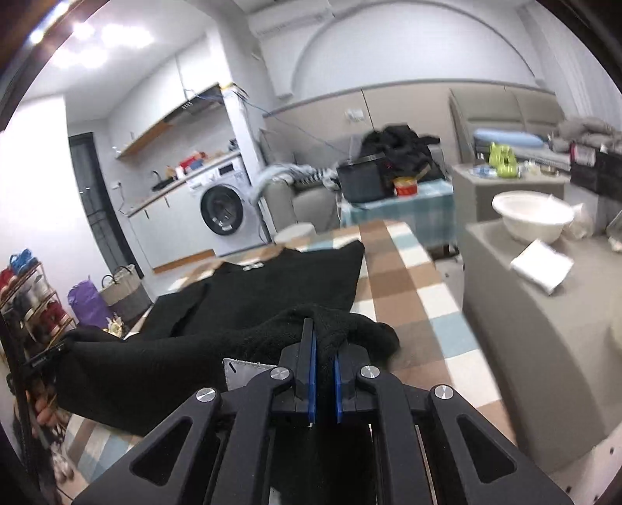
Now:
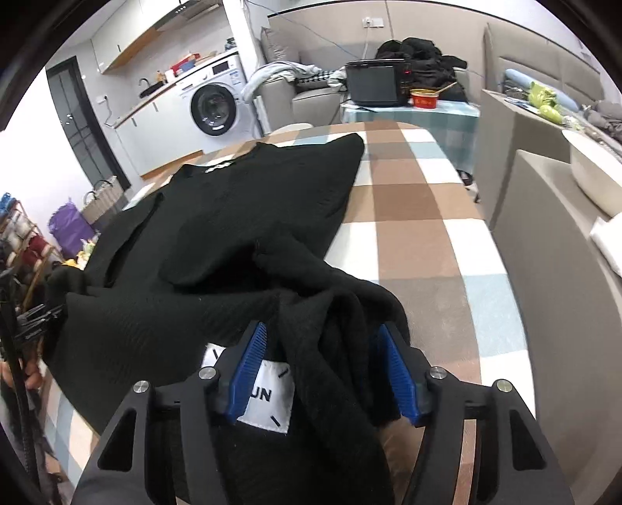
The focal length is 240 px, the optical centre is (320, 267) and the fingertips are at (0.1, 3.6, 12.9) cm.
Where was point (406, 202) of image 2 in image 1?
[392, 283]
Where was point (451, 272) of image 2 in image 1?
[421, 317]
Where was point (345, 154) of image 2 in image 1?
[350, 255]
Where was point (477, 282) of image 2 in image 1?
[440, 320]
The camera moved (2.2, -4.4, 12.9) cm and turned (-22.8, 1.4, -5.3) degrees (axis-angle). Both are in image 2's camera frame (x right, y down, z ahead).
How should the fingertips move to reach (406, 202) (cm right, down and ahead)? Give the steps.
In image 1: (392, 283)
Lens distortion: too large to triangulate
Depth by eye ≈ 23.9 cm
Right of the camera ≈ 9.3 cm
Down from the camera ≈ -6.9 cm
Offset = (right, down, depth) - fingertips = (9.3, -6.9, 23.9) - (0.1, 3.6, 12.9) = (9.2, -10.5, 11.0) cm
Between the fingers? no
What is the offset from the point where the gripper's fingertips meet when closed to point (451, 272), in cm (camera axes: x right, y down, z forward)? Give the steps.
In image 1: (421, 317)
Lens distortion: too large to triangulate
Depth by eye ≈ 17.4 cm
Right of the camera ≈ 10.6 cm
Down from the camera ≈ 0.4 cm
Offset = (right, down, depth) - fingertips = (10.6, 0.4, 17.4) - (0.1, 3.6, 12.9) = (10.5, -3.2, 4.5) cm
Between the fingers? no
